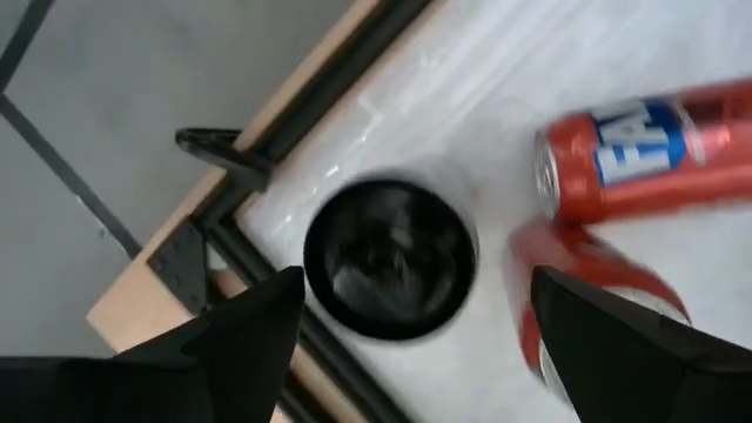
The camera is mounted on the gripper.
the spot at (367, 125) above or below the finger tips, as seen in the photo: Above
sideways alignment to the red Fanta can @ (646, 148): Right: 116 millimetres
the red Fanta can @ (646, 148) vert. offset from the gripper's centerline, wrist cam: Up: 24 millimetres
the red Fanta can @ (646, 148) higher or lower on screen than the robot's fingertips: Higher
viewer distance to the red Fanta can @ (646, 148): 178 millimetres
